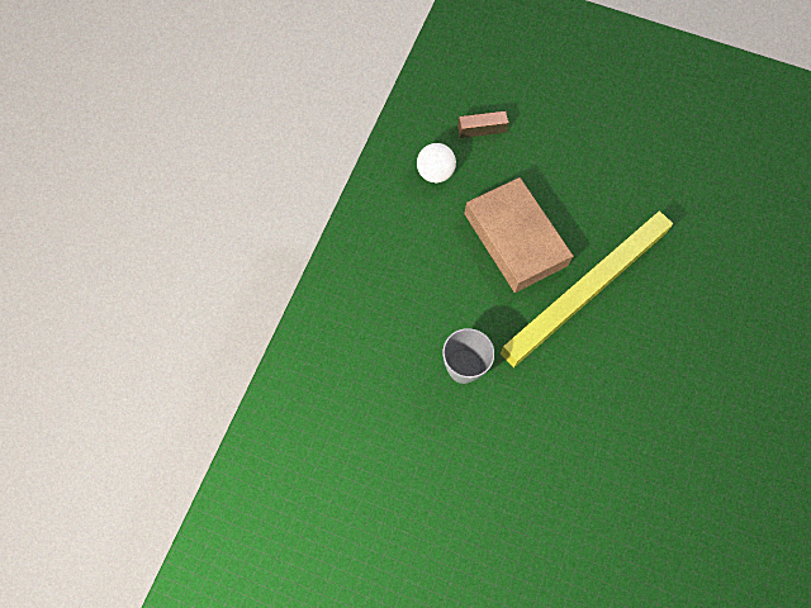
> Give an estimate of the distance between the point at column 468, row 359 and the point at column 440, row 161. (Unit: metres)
0.215 m
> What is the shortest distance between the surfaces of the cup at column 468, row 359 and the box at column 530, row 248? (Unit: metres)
0.078 m
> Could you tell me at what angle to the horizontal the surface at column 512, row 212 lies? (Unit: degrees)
0°
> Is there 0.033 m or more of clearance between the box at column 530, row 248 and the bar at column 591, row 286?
no
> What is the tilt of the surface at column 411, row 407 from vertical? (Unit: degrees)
90°
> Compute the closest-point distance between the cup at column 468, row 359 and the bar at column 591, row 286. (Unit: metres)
0.020 m
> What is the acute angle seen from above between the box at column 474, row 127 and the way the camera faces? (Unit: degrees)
78°
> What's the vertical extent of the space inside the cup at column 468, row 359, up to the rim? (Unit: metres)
0.043 m
